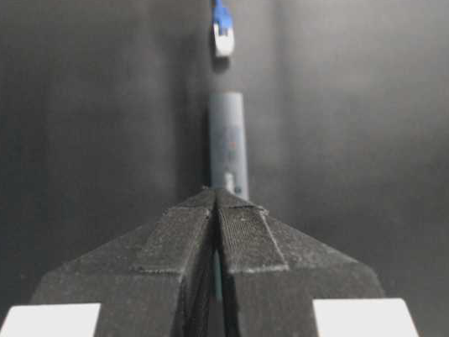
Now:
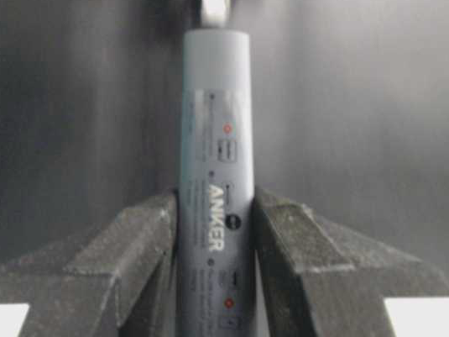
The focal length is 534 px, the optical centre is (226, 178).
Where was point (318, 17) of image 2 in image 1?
[298, 74]
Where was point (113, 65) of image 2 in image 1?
[174, 117]
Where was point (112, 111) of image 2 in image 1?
[175, 144]
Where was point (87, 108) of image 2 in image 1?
[160, 144]
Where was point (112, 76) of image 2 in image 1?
[174, 123]
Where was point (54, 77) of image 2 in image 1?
[139, 127]
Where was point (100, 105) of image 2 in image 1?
[168, 141]
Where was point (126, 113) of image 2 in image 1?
[184, 144]
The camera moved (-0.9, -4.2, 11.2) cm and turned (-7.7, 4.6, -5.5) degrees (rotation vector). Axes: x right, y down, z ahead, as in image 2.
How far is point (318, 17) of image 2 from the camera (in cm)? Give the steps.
In image 1: (298, 74)
Lens distortion: small
Without the rotation = (298, 74) rotated by (7.7, -4.6, 5.5) degrees = (270, 4)
Shift in x = 270 - 318 = -48 px
Pixels from centre = 270 - 226 = 44 px
Depth = (focal length * move right - pixels from centre * move ahead) / shift = (534 * (-0.9) - 44 * 11.2) / (-48) = (-480.6 - 492.8) / (-48) = -973.4 / (-48) = 20.3 cm
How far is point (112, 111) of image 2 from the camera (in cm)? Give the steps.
In image 1: (175, 144)
Lens distortion: small
Without the rotation = (175, 144) rotated by (7.7, -4.6, 5.5) degrees = (137, 63)
Shift in y = 63 - 111 = -48 px
Pixels from centre = 63 - 178 = -115 px
Depth = (focal length * move down - pixels from centre * move ahead) / shift = (534 * (-4.2) - (-115) * 11.2) / (-48) = (-2242.8 - (-1288)) / (-48) = -954.8 / (-48) = 19.9 cm
